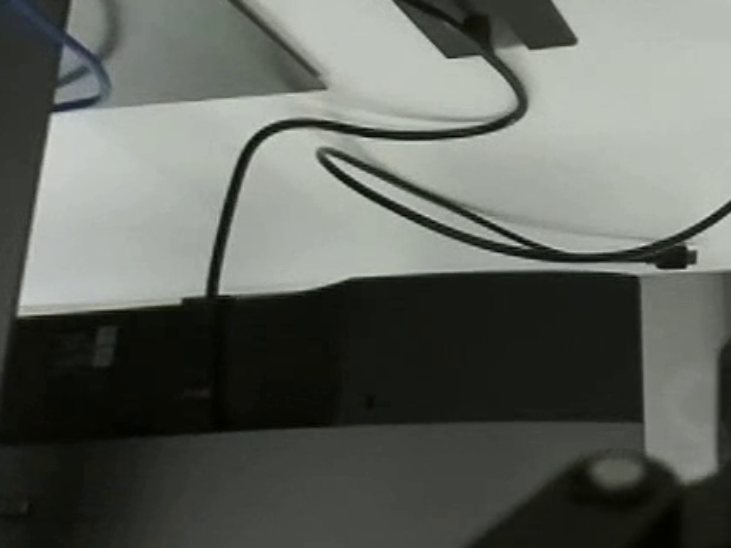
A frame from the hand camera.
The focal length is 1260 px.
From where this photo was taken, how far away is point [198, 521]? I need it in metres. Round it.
Roughly 0.62 metres.
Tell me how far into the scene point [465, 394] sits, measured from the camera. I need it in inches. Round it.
I'd say 23 inches.
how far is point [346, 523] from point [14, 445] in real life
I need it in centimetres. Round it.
Best guess: 21 centimetres.
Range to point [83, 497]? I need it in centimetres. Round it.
About 65 centimetres.
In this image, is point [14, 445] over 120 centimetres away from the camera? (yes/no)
no
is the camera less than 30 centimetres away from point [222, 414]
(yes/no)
no
